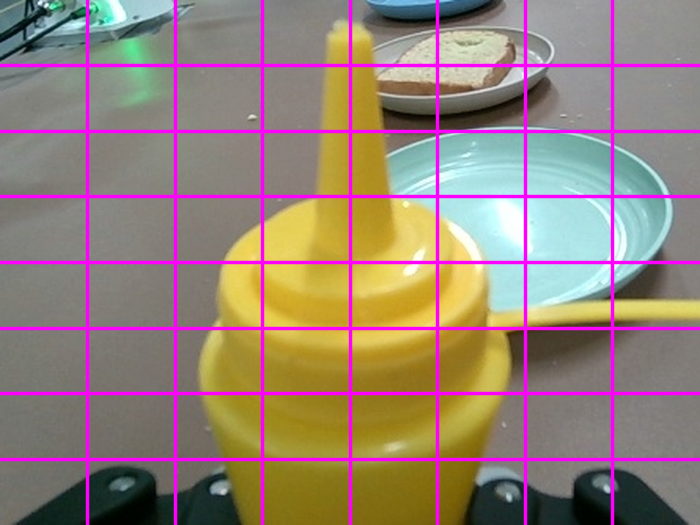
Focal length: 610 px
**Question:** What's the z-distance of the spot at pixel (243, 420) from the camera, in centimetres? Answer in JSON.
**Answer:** {"estimate_cm": 8.3}

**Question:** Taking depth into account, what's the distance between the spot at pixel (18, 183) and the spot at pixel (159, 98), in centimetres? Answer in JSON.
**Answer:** {"estimate_cm": 18.8}

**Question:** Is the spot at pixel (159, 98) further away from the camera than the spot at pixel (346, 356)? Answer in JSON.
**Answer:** {"estimate": true}

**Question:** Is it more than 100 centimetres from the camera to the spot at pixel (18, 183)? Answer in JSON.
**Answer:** {"estimate": false}

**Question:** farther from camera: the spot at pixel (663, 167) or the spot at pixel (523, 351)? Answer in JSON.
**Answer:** {"estimate": "spot at pixel (663, 167)"}

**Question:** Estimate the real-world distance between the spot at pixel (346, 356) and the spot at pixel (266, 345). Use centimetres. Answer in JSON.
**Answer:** {"estimate_cm": 1.0}

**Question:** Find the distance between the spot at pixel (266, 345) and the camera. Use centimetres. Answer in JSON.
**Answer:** {"estimate_cm": 7.6}

